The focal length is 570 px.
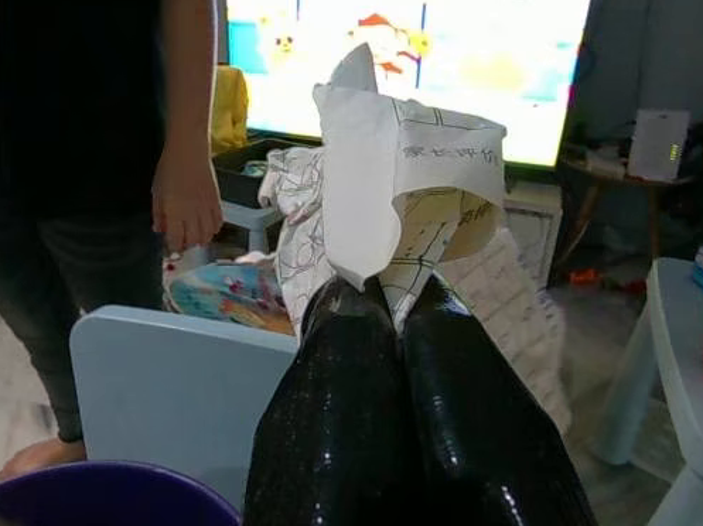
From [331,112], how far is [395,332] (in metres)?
0.039

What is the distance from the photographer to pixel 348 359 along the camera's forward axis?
65mm

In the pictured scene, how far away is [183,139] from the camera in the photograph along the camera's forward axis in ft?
2.172

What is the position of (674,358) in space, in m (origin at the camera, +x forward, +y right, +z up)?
(0.805, 0.439, -0.130)

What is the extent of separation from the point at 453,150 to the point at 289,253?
0.148 ft

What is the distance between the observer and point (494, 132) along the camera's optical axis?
0.102 metres

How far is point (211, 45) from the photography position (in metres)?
0.676

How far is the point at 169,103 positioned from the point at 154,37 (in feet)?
0.313

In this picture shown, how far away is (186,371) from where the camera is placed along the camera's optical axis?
507 millimetres

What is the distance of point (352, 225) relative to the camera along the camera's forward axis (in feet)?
0.299

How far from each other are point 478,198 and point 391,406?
0.040 metres

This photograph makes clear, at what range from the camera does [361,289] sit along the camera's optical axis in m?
0.083

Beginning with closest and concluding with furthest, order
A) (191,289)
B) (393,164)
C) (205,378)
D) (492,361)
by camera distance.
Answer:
(492,361) < (393,164) < (205,378) < (191,289)

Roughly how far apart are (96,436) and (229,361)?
17.1 cm

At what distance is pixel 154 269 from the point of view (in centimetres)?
85.0

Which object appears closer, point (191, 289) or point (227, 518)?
point (227, 518)

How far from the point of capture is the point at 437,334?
71mm

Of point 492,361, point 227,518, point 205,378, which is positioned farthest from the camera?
point 205,378

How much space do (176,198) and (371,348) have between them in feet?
2.102

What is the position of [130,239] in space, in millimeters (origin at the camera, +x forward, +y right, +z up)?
(789, -307, 33)

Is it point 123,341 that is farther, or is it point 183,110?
point 183,110

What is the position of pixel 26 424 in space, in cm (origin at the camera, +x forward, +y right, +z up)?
(124.2, -71.2, -35.4)

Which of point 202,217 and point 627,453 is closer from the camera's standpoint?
point 202,217
